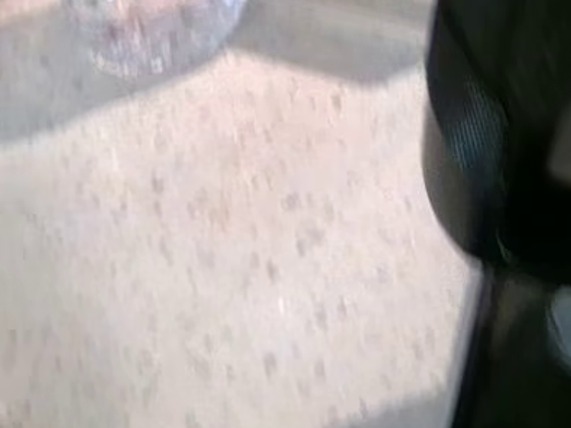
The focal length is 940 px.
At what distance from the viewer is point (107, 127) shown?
30.4 centimetres

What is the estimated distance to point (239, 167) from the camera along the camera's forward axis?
11.24 inches

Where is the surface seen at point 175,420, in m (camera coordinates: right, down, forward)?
(-0.028, 0.052, 0.232)

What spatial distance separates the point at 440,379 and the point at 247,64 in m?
0.134

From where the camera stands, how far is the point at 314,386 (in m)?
0.234

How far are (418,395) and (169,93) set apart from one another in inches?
5.38

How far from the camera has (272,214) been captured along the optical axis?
0.272m

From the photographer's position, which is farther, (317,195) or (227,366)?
(317,195)

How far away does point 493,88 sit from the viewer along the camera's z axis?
0.133 metres

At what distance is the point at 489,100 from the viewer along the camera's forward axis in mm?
134

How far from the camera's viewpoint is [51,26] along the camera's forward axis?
34.1 cm

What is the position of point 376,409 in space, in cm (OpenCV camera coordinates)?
(2.2, 4.8, 22.8)

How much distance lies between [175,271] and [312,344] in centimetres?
4.7

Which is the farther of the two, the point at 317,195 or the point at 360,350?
the point at 317,195

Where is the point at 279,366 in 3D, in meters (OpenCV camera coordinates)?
(-0.002, 0.039, 0.239)

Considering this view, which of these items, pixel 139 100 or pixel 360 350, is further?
pixel 139 100

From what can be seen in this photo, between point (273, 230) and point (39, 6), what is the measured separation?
0.478 feet

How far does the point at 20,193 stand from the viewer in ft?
0.948

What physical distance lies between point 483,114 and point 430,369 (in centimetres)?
11.1

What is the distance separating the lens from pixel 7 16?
1.142 ft

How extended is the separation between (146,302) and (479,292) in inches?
3.50
